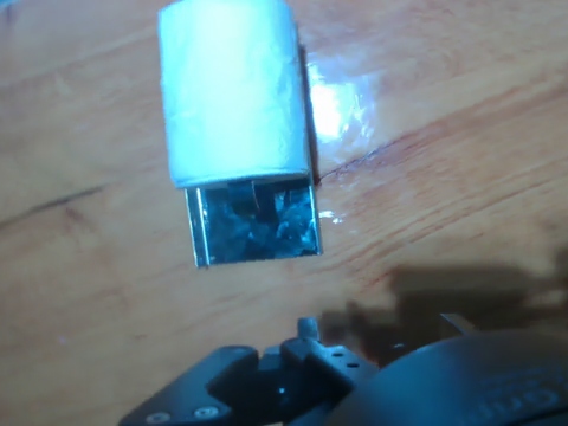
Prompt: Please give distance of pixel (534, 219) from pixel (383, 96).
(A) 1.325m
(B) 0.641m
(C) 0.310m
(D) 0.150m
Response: D

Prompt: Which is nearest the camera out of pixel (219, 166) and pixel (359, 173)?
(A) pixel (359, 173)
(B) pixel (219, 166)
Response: B

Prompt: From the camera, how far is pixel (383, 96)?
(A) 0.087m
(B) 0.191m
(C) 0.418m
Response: C

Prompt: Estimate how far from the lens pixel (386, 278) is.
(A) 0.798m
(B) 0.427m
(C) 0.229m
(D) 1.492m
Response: B

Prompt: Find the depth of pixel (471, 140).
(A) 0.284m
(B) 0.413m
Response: B

